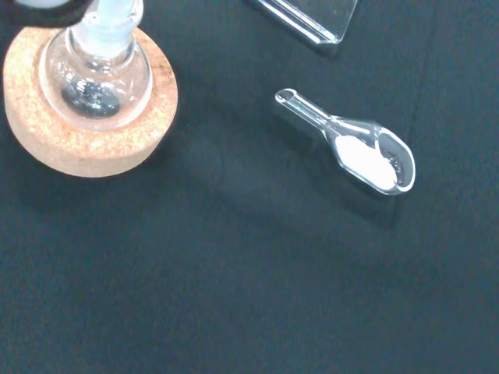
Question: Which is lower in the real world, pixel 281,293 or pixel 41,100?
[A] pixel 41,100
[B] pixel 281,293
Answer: B

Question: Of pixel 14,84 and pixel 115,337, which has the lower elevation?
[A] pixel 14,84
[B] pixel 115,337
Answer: B

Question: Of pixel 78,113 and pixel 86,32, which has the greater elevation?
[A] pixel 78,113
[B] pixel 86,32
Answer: B

